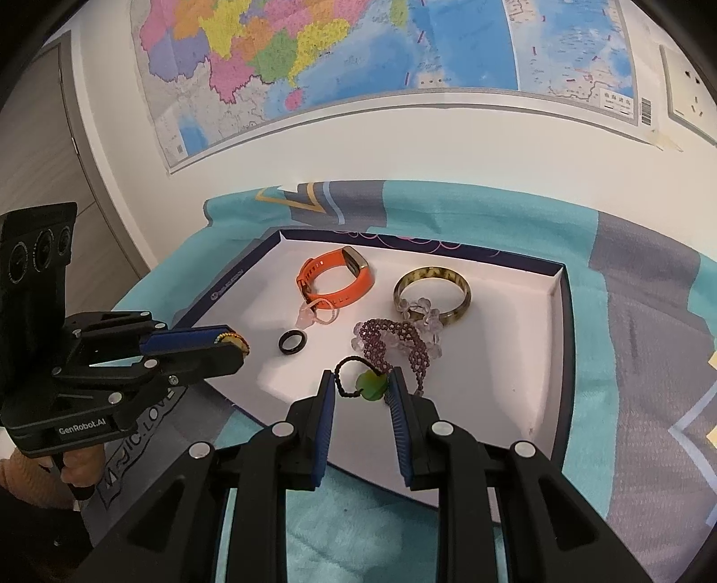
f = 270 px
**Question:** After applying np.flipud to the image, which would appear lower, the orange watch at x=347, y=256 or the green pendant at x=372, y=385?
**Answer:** the orange watch

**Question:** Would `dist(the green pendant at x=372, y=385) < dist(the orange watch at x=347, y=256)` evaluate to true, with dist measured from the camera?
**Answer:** yes

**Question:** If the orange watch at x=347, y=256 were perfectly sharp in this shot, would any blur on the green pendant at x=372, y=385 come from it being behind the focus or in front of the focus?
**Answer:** in front of the focus

